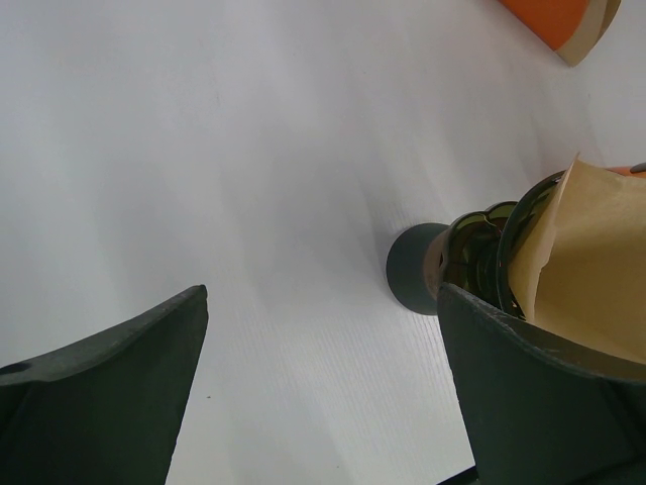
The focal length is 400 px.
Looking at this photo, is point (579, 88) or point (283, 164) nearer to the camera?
point (283, 164)

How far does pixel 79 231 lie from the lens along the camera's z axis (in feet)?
1.136

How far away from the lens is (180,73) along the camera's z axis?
36.8 cm

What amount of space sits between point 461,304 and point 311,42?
0.350 metres

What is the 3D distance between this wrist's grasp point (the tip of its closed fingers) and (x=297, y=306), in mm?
227

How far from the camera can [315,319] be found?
373 millimetres

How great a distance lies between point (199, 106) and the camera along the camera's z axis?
0.369 meters

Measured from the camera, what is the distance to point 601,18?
1.261 ft

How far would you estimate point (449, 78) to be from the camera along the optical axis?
410 mm

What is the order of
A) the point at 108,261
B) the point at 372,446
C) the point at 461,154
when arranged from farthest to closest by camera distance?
the point at 461,154 > the point at 372,446 > the point at 108,261

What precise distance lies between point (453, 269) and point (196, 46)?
0.313 meters

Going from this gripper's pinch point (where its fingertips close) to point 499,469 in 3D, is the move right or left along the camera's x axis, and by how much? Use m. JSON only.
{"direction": "right", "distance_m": 0.045}

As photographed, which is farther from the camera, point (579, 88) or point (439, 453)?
point (579, 88)

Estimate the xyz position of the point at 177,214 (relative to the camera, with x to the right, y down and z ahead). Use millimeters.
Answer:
(-137, -28, 360)

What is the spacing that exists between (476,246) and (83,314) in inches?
12.89

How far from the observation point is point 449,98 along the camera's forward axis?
0.408m

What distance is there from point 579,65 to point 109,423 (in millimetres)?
537

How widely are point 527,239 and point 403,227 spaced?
0.206 meters

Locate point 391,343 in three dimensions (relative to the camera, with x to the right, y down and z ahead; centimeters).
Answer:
(6.3, 9.4, 38.3)

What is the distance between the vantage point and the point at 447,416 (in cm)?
38.8

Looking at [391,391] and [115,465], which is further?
[391,391]

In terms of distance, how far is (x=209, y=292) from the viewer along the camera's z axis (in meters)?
0.359

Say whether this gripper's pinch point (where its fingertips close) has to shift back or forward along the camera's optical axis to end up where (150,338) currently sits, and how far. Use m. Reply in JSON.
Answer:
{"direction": "back", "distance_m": 0.049}

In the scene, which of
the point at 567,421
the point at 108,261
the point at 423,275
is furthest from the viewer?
the point at 108,261

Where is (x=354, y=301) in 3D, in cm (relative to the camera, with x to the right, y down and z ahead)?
(2.7, 5.4, 38.0)

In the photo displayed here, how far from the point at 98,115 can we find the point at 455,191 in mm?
349

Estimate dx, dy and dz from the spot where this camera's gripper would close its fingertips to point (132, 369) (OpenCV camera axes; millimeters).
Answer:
(-43, 11, -58)
